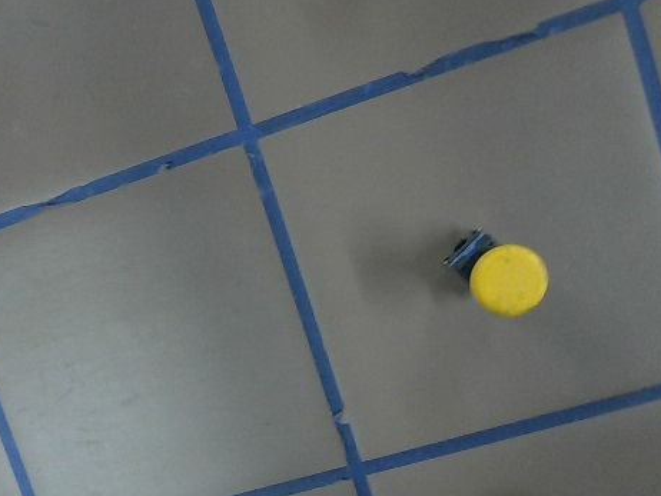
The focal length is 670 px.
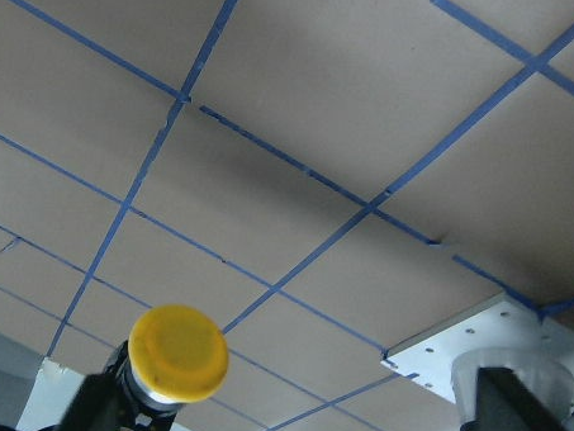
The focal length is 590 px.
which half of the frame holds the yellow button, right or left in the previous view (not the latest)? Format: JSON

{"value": "right"}

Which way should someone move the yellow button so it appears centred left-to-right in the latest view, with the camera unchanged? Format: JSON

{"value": "right"}

